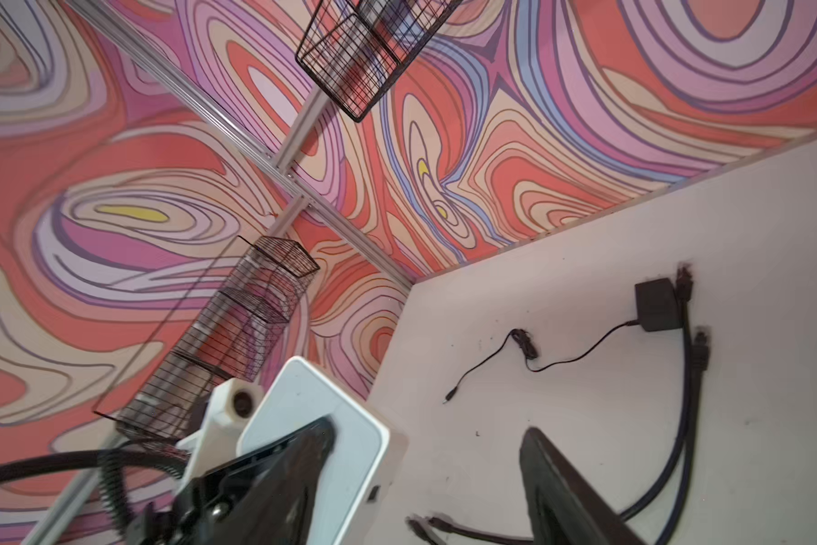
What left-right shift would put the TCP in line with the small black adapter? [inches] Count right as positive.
+10.8
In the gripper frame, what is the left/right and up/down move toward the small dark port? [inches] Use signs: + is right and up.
[-0.8, -3.1]
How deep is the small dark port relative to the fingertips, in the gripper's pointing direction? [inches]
1.2
